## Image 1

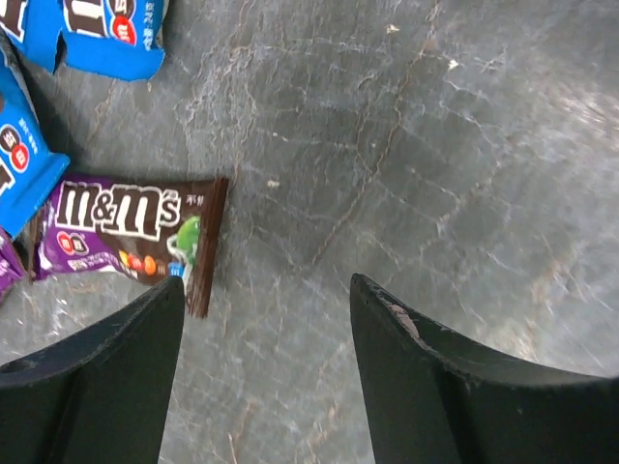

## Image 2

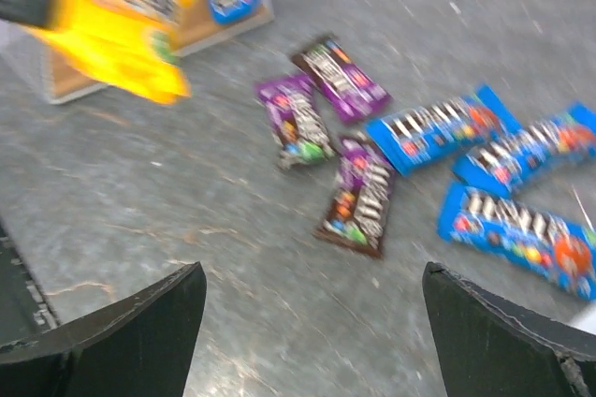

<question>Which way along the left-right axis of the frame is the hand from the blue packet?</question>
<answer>left</answer>
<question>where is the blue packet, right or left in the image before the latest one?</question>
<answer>left</answer>
